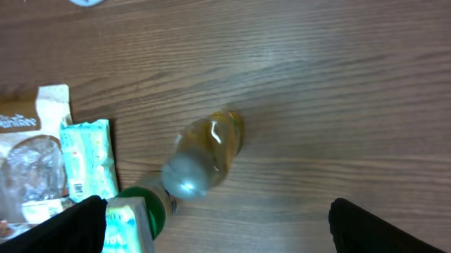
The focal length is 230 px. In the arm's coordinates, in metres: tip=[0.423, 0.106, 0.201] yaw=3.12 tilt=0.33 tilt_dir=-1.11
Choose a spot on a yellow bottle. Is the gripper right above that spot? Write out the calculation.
Yellow bottle: pixel (196, 169)
Going straight down, the gripper lands at: (249, 130)
Gap right in the image ≈ -0.023 m
Gap up in the image ≈ 0.002 m
Image right, in the arm's axes = (cos(yaw), sin(yaw)) = (cos(3.12), sin(3.12)) = (-1.000, 0.022)
Image up, in the arm's axes = (-sin(yaw), cos(yaw)) = (-0.022, -1.000)
Move = gap right × image right + gap up × image up = -0.023 × (-1.000, 0.022) + 0.002 × (-0.022, -1.000) = (0.023, -0.003) m
Target = tip + move = (0.423, 0.106) + (0.023, -0.003) = (0.446, 0.103) m
Distance to move = √(0.023² + (-0.003)²) = 0.023 m
Lined up (within 0.02 m)? 0.023 ≥ 0.02, so no
